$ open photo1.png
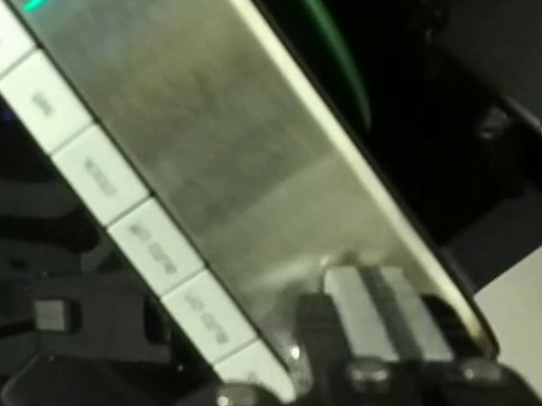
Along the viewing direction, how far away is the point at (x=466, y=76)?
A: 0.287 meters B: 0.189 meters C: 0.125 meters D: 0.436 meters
B
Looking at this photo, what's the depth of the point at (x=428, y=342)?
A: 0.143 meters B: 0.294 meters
A
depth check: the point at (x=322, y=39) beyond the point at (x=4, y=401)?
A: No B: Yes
B
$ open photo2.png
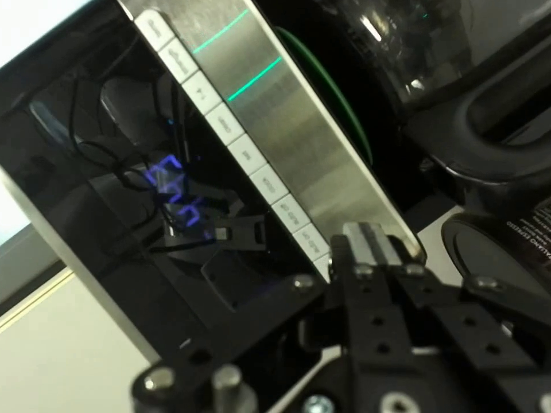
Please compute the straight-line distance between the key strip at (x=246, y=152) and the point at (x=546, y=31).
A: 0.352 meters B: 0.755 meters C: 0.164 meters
C
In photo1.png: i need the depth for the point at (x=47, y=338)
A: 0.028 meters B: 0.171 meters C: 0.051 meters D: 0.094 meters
B
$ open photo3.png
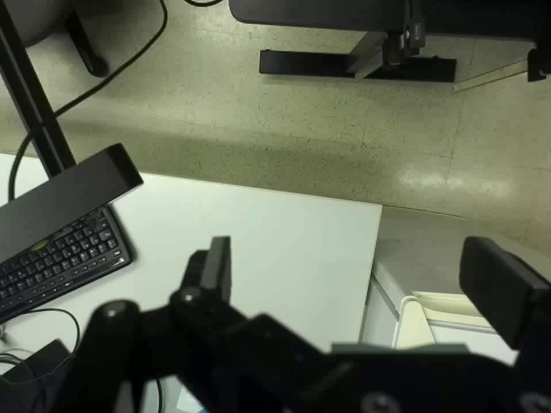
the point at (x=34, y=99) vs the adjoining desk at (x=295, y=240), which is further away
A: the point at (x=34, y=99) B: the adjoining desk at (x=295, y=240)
B
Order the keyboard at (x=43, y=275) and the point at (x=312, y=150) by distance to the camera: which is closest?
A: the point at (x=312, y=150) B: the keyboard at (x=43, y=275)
B
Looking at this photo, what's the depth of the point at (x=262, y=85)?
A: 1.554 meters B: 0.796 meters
A
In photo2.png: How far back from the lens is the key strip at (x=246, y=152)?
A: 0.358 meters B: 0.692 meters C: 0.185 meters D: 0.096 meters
C
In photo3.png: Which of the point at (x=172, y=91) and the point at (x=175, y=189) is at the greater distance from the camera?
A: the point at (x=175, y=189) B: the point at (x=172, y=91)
B
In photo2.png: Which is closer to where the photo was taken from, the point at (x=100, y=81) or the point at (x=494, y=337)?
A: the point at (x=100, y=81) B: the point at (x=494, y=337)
B
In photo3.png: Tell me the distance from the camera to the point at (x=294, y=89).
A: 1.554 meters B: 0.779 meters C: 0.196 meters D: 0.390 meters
A
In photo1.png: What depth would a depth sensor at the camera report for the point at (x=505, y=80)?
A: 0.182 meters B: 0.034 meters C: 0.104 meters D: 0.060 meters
A
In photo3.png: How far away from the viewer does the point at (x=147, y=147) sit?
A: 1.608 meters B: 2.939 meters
A
